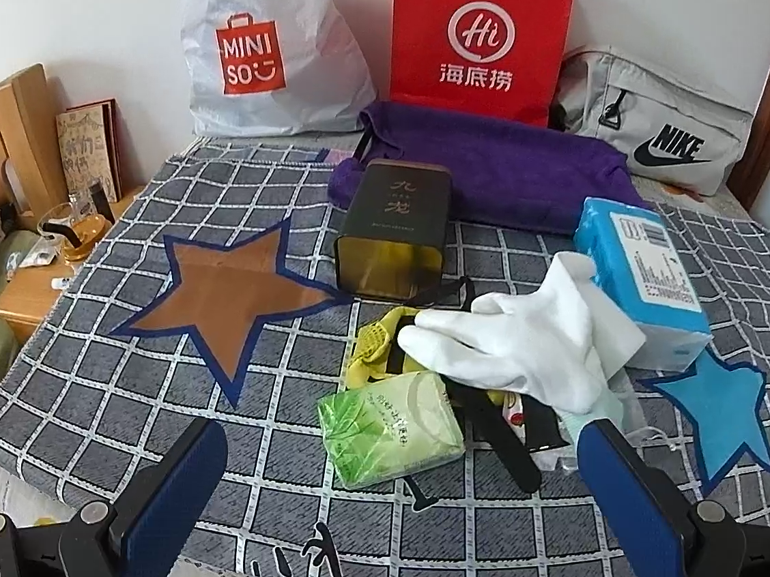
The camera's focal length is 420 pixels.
Compare the depth of the purple towel and the white glove. Which is farther?
The purple towel.
How much is the width of the green tissue pack?
2.9 in.
whats closer to the camera the white Miniso bag at (275, 61) or the green tissue pack
The green tissue pack.
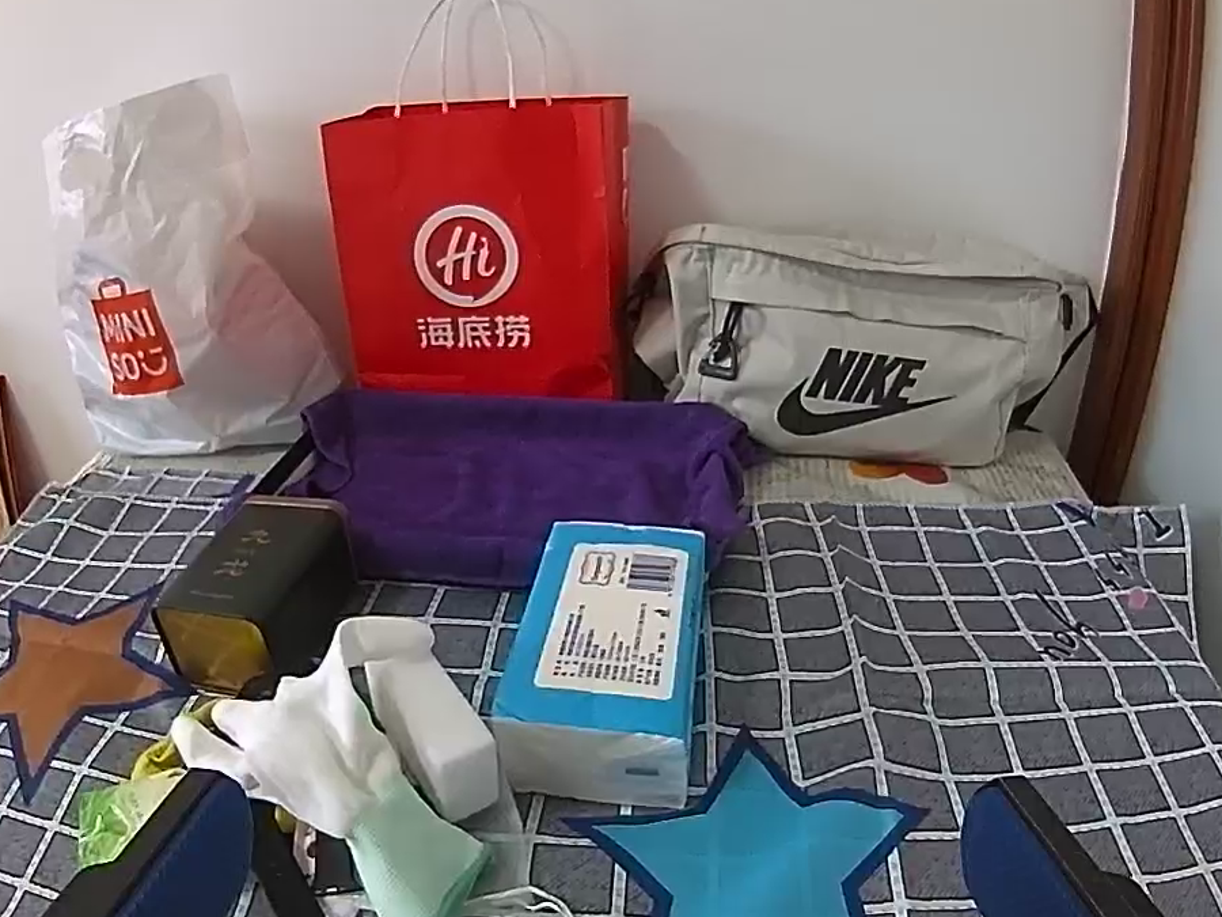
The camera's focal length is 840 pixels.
Compare the depth of the purple towel at (451, 487) and the white sponge block. Which is farther?
The purple towel.
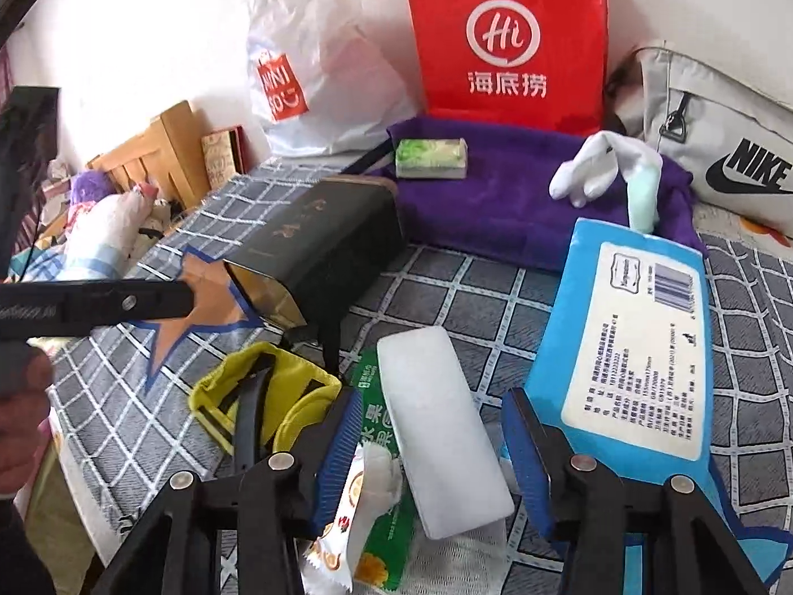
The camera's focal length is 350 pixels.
Compare the depth of the white sponge block and the grey Nike pouch. Which is farther?
The grey Nike pouch.
